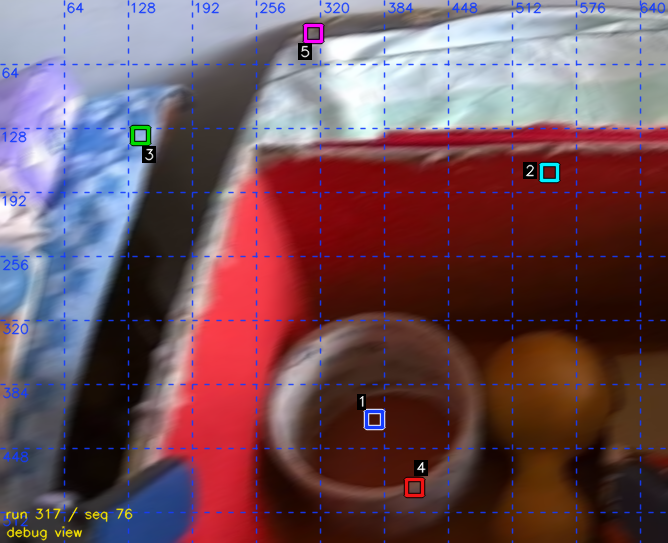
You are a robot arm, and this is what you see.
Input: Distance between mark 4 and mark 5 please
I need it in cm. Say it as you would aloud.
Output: forty-six centimetres
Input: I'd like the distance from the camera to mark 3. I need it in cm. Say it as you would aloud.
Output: fifty-three centimetres
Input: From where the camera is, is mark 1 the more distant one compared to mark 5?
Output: no
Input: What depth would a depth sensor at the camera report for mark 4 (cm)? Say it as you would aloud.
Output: twenty-two centimetres
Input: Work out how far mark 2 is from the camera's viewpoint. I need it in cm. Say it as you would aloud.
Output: twenty-two centimetres
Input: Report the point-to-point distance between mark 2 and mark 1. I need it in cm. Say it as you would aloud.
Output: fourteen centimetres
